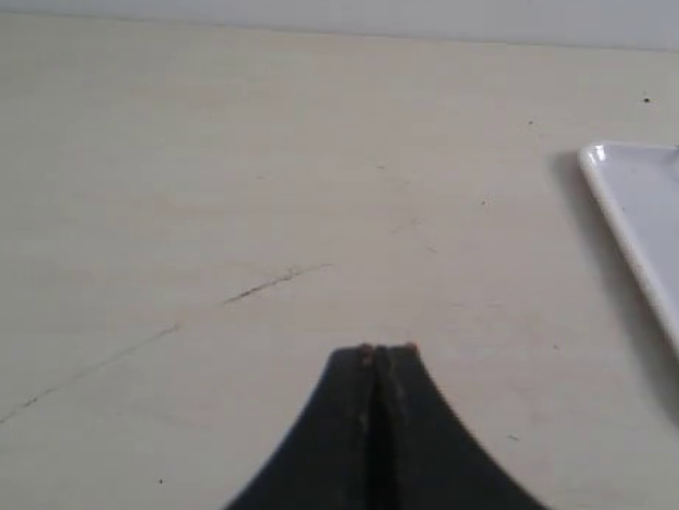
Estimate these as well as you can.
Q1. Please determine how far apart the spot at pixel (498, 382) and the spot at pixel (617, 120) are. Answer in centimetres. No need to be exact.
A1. 32 cm

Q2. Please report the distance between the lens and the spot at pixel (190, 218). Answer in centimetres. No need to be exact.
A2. 43 cm

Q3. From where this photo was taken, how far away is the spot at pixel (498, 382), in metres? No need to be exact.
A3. 0.35 m

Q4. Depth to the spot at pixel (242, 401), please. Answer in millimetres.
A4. 331 mm

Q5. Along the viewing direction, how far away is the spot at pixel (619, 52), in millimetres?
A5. 693 mm

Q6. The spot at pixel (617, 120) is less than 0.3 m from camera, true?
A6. No

